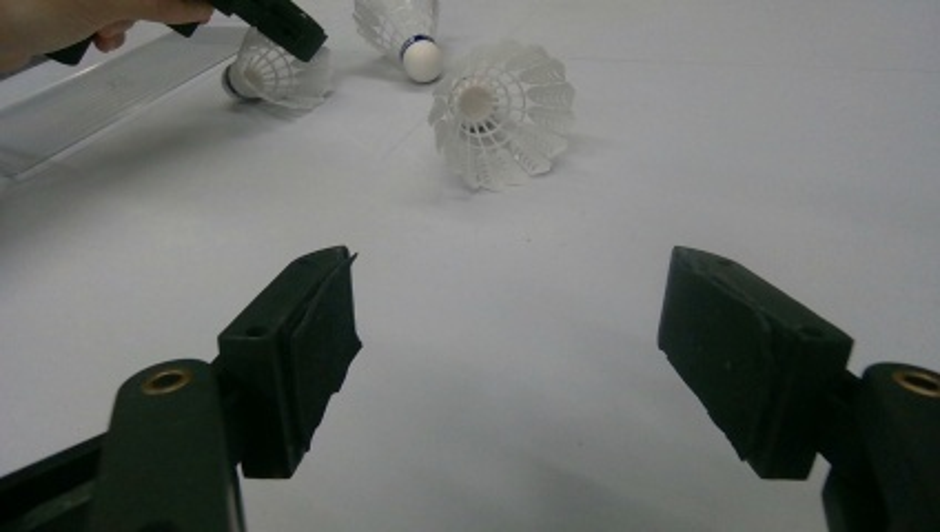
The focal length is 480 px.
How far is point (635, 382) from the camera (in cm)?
14.1
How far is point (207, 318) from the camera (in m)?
0.188
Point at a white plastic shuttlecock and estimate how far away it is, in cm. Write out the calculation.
Pixel: (499, 116)
Edges: (435, 135), (573, 93)
Size in the image = √((573 - 435)² + (135 - 93)²) = 144 px
True size ≈ 6.4 cm
Depth = focal length × true size / size in the image = 480 × 6.4 / 144 = 21.3 cm
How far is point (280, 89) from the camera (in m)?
0.321
